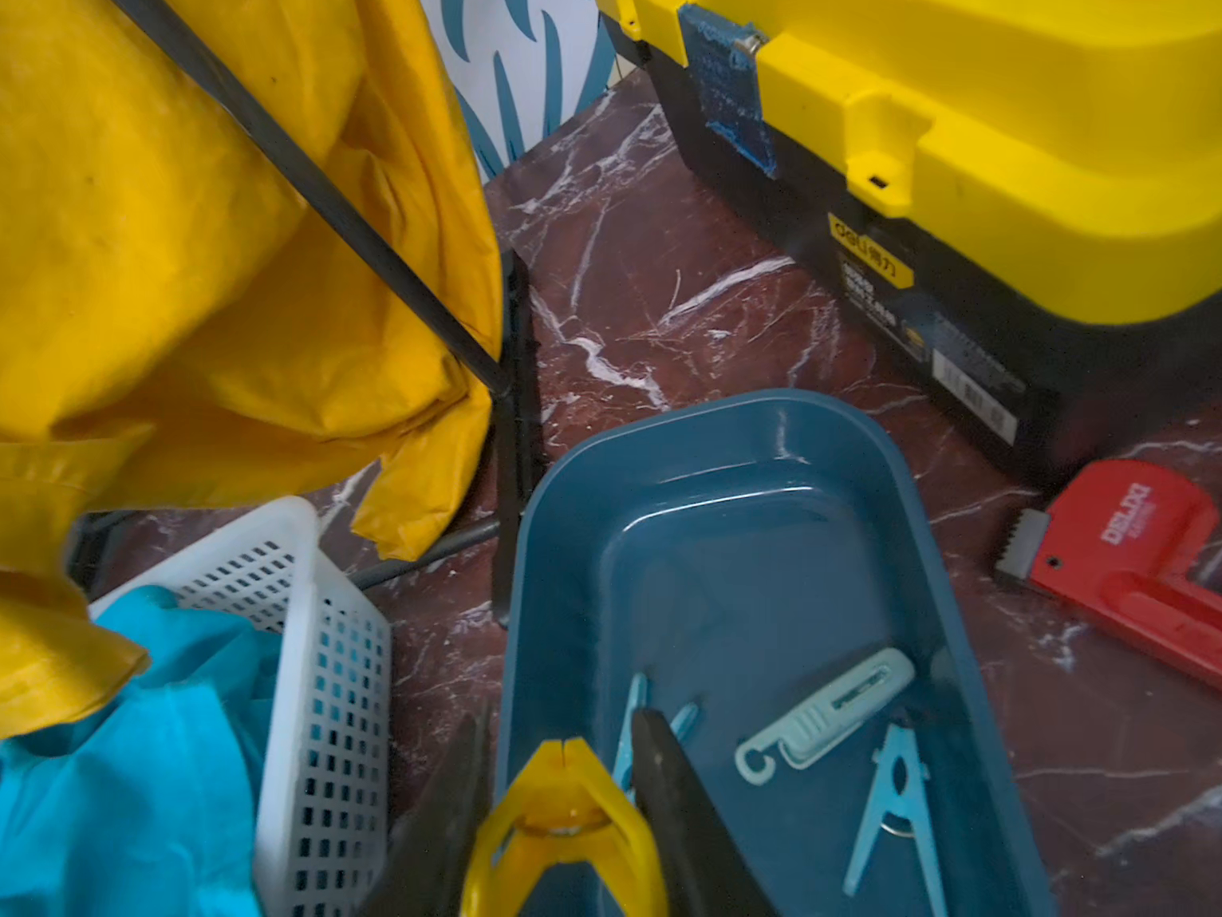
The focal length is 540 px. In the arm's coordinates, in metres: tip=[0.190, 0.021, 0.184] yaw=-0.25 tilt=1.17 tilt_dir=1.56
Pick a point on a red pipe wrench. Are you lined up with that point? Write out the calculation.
Red pipe wrench: at (1175, 588)
Spot straight below the gripper: (563, 737)
Offset right in the picture ≈ 0.144 m
Offset up in the picture ≈ 0.052 m
Picture right, in the arm's axes = (cos(yaw), sin(yaw)) = (cos(-0.25), sin(-0.25)) = (0.969, -0.247)
Picture up, in the arm's axes = (-sin(yaw), cos(yaw)) = (0.247, 0.969)
Move = offset right · picture right + offset up · picture up = 0.144 · (0.969, -0.247) + 0.052 · (0.247, 0.969) = (0.152, 0.015) m
New position = tip + move = (0.190, 0.021) + (0.152, 0.015) = (0.342, 0.036) m
Distance to move = √(0.152² + 0.015²) = 0.153 m
Lined up (within 0.02 m)? 0.153 ≥ 0.02, so no
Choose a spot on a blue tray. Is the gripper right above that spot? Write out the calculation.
Blue tray: at (718, 423)
Spot straight below the gripper: (563, 737)
Offset right in the picture ≈ 0.018 m
Offset up in the picture ≈ 0.135 m
Picture right, in the arm's axes = (cos(yaw), sin(yaw)) = (cos(-0.25), sin(-0.25)) = (0.969, -0.247)
Picture up, in the arm's axes = (-sin(yaw), cos(yaw)) = (0.247, 0.969)
Move = offset right · picture right + offset up · picture up = 0.018 · (0.969, -0.247) + 0.135 · (0.247, 0.969) = (0.051, 0.126) m
New position = tip + move = (0.190, 0.021) + (0.051, 0.126) = (0.241, 0.147) m
Distance to move = √(0.051² + 0.126²) = 0.136 m
Lined up (within 0.02 m)? 0.136 ≥ 0.02, so no
